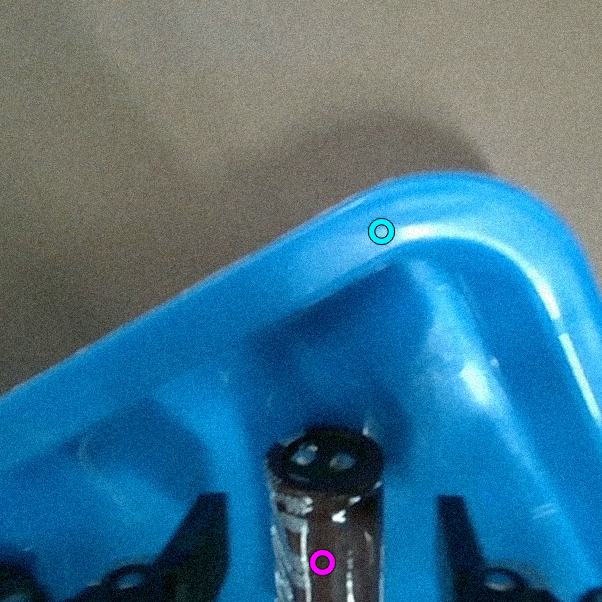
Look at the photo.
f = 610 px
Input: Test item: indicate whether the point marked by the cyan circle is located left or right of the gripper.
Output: Right.
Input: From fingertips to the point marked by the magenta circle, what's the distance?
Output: Around 1.7 cm.
